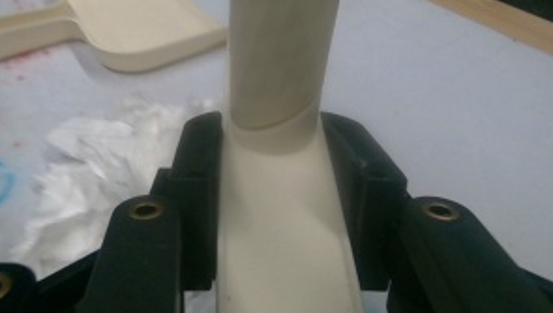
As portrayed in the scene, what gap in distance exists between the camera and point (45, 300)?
63mm

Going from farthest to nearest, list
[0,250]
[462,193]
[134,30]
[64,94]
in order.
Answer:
[134,30], [64,94], [462,193], [0,250]

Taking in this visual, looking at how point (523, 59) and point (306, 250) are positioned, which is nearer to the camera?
point (306, 250)

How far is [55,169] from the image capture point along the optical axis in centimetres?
21.4

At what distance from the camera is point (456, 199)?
0.738ft

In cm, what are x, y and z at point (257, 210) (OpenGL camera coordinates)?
(-0.4, -1.1, -8.7)

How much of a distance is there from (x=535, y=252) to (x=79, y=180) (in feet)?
0.756

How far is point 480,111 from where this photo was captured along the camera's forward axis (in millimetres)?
277

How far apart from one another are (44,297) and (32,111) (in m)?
0.224

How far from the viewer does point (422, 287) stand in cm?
6.9

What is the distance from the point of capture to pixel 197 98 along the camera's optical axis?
0.264 metres

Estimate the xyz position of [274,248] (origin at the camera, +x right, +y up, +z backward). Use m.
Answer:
(-0.001, -0.018, -0.082)

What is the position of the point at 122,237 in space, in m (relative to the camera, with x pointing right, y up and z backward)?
(-0.025, -0.013, -0.065)

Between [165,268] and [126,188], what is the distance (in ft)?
0.539

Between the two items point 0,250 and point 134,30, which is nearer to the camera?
point 0,250

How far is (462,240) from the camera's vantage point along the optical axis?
0.225 ft

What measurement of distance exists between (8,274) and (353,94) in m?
0.245

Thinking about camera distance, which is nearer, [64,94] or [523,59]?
[64,94]

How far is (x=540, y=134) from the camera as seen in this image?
0.873 feet

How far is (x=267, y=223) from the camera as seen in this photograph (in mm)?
85

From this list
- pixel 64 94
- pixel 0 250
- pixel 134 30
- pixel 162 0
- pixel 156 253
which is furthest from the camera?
pixel 162 0

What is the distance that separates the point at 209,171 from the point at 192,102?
188 millimetres

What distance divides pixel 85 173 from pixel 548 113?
291 mm
